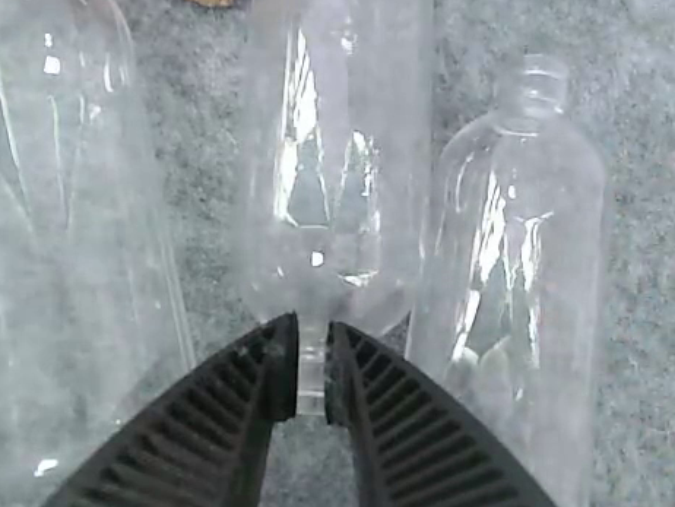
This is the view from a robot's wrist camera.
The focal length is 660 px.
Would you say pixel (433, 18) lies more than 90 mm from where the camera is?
yes
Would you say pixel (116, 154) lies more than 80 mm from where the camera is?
yes
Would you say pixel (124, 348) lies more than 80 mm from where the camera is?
yes
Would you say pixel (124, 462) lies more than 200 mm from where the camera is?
no
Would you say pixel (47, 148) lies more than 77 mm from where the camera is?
yes
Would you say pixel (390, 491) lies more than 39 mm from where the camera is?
yes
